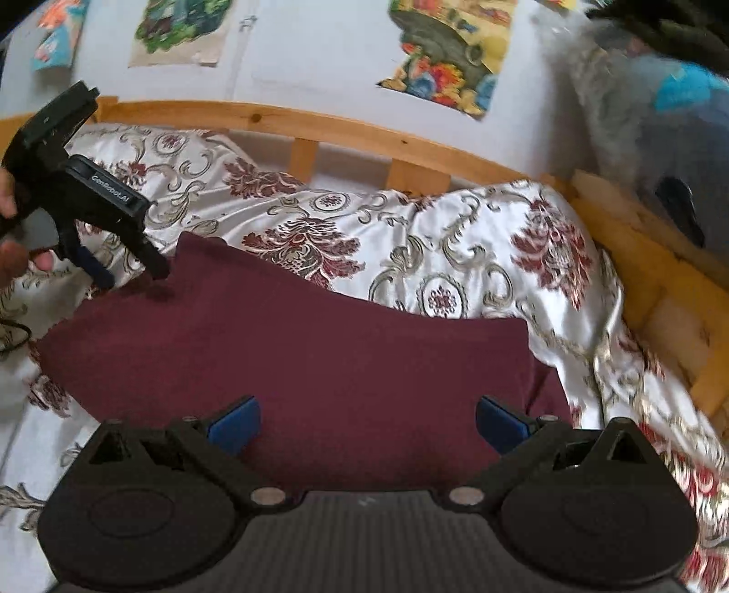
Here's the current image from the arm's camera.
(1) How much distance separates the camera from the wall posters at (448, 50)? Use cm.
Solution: 52.0 centimetres, roughly.
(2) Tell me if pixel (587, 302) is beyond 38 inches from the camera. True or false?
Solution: false
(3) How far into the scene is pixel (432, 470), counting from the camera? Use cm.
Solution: Depth: 20.8 centimetres.
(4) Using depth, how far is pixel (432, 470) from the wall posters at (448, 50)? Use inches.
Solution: approx 28.7 inches
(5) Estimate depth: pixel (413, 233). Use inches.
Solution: Roughly 18.8 inches.
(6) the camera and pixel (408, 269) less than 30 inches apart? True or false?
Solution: true
